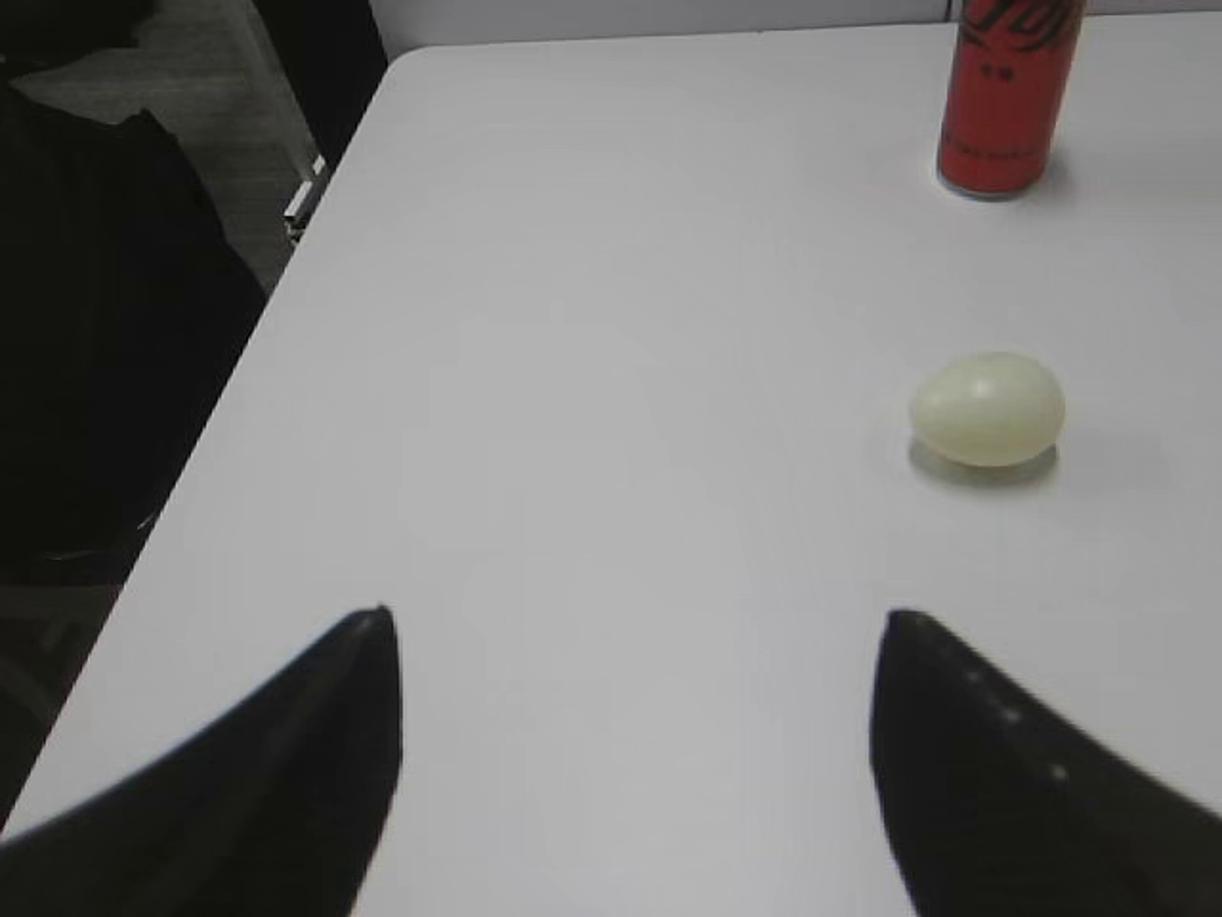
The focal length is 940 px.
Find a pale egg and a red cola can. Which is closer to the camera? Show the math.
Pale egg: pixel (986, 407), depth ≈ 35.1 cm
Red cola can: pixel (1003, 94), depth ≈ 44.3 cm
Comparison: 35.1 < 44.3
Closer: pale egg
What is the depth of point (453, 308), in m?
0.473
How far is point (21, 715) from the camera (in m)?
1.009
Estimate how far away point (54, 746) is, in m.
0.350
